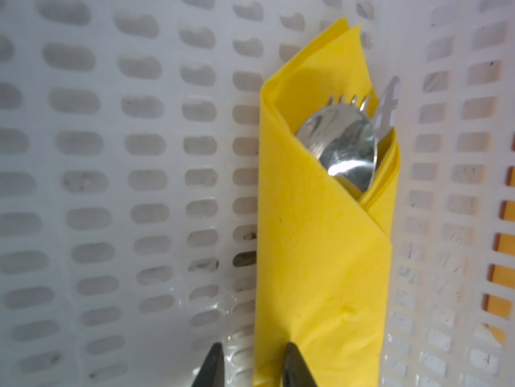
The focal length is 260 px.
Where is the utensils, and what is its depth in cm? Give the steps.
Pixel: (339, 146)
Opposite edges: (322, 107), (375, 165)
Apparent span = √((375 - 322)² + (165 - 107)²) = 79 px
Real span ≈ 2.6 cm
Distance = focal length × real span / apparent span = 260 × 2.6 / 79 = 8.6 cm
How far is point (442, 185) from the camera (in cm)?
9.7
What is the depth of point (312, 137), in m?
0.080
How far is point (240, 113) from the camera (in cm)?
8.3
